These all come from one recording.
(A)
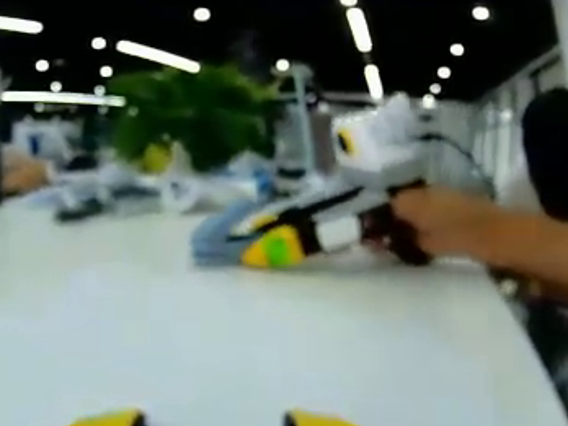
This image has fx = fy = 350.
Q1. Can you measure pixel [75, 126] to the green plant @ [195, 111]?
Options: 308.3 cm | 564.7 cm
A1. 564.7 cm

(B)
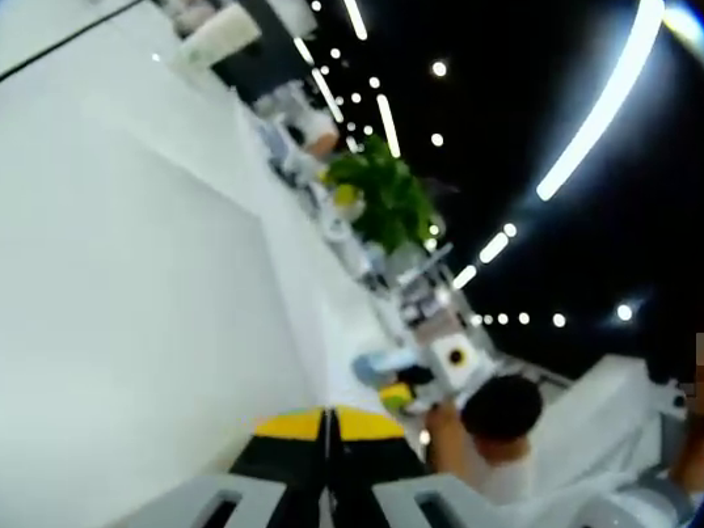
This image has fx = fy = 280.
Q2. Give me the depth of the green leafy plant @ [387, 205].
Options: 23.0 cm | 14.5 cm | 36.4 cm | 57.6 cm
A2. 57.6 cm

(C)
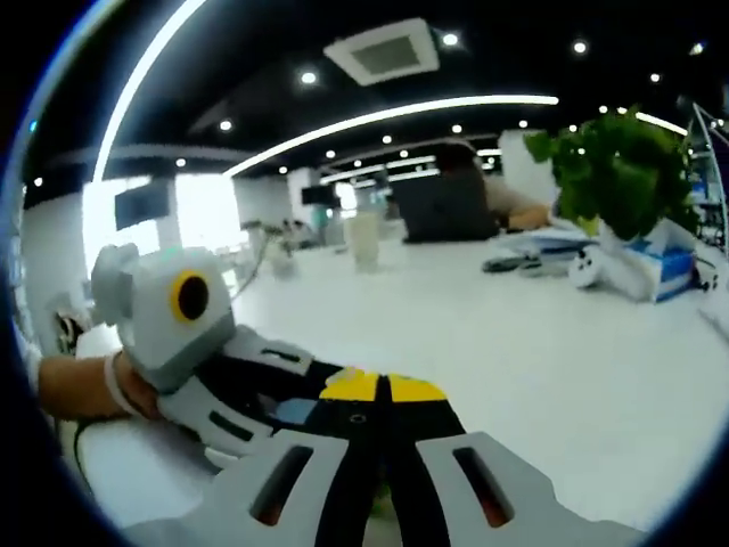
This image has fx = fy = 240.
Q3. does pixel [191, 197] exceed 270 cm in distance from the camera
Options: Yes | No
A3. Yes

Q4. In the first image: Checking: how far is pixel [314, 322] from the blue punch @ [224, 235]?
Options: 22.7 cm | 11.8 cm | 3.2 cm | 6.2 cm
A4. 11.8 cm

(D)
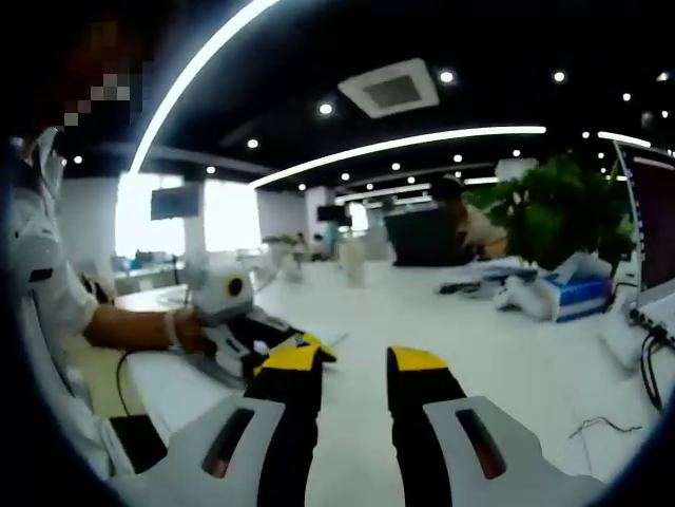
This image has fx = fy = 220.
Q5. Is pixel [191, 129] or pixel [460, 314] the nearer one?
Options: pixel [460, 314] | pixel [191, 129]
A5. pixel [460, 314]

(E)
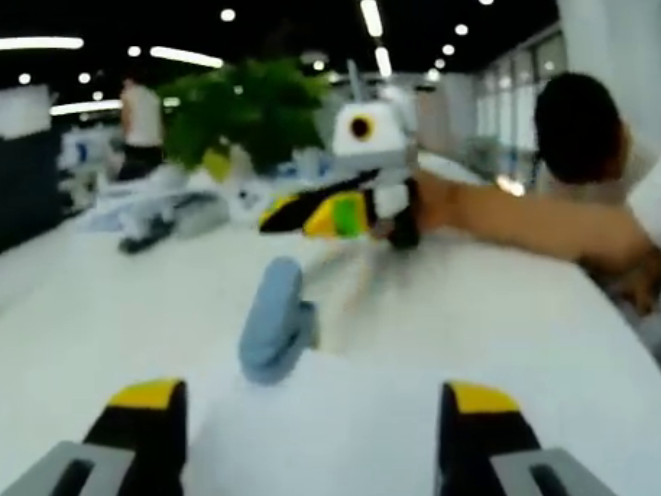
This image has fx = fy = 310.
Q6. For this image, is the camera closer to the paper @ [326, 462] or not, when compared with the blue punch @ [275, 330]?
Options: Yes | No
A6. Yes

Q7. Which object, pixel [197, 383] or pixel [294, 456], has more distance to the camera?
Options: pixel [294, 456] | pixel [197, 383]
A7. pixel [197, 383]

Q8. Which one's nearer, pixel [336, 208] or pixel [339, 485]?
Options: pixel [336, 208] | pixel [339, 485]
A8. pixel [339, 485]

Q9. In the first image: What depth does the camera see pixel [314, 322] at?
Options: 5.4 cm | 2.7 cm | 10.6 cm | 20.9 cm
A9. 20.9 cm

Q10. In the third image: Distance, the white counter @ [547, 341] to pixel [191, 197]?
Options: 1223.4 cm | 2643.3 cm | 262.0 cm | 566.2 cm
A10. 566.2 cm

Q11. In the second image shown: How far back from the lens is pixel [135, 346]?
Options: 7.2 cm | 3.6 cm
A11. 7.2 cm

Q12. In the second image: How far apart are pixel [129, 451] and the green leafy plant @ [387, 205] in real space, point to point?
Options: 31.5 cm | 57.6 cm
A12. 57.6 cm

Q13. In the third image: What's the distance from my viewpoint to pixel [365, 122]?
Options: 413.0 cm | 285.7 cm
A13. 413.0 cm

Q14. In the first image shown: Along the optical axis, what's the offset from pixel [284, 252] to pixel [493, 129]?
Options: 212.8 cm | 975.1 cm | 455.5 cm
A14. 455.5 cm

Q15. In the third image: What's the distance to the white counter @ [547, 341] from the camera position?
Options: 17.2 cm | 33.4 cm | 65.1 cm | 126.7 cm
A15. 17.2 cm

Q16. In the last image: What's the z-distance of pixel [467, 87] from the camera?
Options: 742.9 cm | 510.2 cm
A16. 510.2 cm

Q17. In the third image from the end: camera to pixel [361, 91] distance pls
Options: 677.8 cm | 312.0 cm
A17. 312.0 cm

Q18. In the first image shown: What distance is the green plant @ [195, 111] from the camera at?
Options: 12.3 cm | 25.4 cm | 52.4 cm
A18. 52.4 cm

